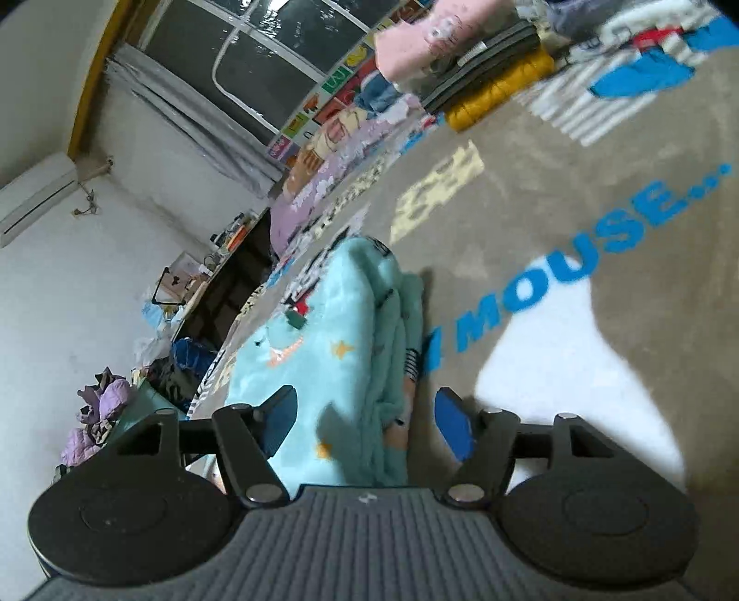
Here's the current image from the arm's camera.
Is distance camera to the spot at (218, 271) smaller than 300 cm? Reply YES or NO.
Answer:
YES
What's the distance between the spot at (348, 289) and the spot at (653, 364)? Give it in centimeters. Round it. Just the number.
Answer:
15
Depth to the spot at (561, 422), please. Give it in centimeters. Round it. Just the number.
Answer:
8
